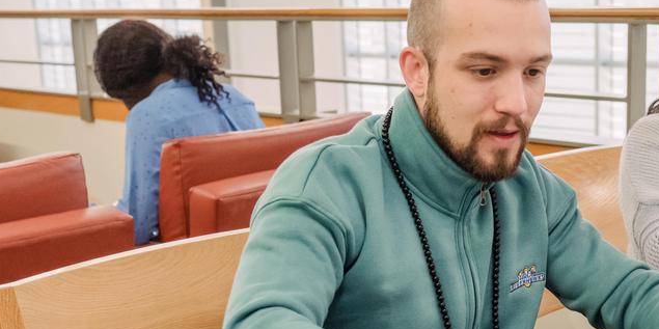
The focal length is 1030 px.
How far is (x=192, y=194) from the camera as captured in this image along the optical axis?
2418 mm

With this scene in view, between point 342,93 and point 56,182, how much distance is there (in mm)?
5152

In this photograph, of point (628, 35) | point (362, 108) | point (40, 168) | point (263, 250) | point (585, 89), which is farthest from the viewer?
point (362, 108)

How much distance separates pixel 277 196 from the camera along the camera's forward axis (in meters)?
1.08

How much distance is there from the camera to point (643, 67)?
119 inches

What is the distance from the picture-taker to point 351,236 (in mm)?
1086

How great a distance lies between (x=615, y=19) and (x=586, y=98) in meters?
0.35

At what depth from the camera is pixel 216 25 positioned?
706 centimetres

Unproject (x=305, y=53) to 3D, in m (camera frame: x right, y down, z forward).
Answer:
(-0.10, -0.46, 4.29)

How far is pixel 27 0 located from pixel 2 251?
8307mm

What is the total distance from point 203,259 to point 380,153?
0.80 feet

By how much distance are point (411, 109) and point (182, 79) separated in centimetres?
222

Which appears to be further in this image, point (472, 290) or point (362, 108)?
point (362, 108)

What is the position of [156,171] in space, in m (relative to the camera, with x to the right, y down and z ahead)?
(-0.53, 0.02, 3.19)

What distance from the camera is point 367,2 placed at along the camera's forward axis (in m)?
7.33

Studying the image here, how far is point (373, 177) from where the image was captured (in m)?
1.15

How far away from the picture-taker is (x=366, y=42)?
744 cm

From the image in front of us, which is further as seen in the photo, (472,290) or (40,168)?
(40,168)

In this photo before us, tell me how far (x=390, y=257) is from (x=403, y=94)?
21 cm

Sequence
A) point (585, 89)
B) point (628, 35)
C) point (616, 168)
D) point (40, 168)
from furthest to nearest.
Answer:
point (585, 89) > point (628, 35) > point (40, 168) > point (616, 168)

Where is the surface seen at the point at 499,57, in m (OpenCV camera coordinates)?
(0.18, -0.11, 1.09)

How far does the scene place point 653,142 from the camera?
1.57 m

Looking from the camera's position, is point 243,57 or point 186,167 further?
point 243,57
